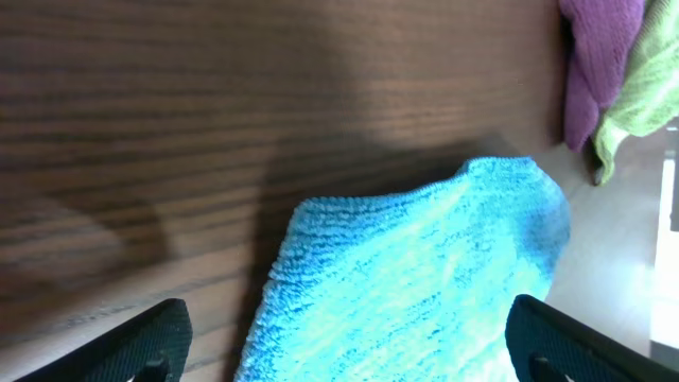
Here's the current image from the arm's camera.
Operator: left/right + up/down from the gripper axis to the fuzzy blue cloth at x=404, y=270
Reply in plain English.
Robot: Move 0.032 m to the right and 0.040 m down.
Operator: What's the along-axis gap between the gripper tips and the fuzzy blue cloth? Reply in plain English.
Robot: 0.068 m.
